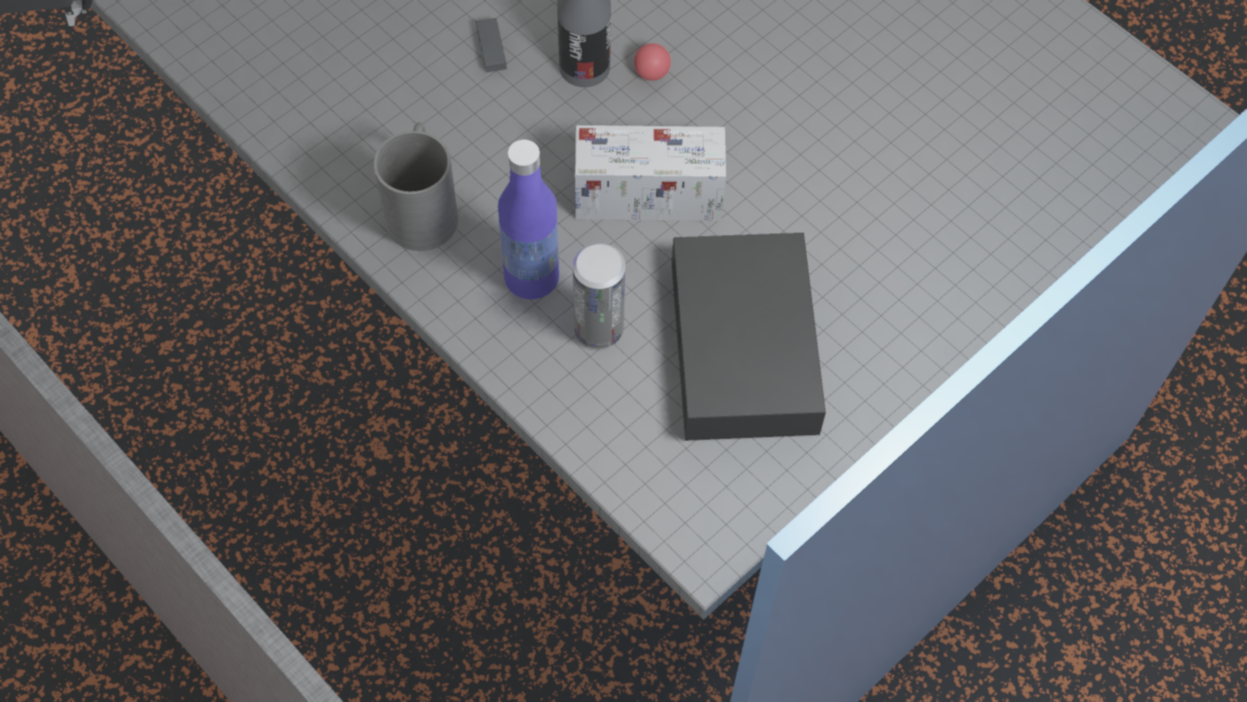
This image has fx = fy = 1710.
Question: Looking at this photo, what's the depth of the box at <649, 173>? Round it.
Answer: about 1.8 metres

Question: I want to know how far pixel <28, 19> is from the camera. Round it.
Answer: about 3.0 metres

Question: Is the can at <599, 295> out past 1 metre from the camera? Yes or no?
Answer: yes

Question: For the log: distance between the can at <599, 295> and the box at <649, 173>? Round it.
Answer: about 0.2 metres

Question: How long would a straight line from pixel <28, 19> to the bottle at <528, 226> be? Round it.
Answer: about 1.6 metres

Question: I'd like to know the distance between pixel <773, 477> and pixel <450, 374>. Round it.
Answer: about 1.0 metres

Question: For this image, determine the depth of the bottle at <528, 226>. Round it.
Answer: about 1.7 metres

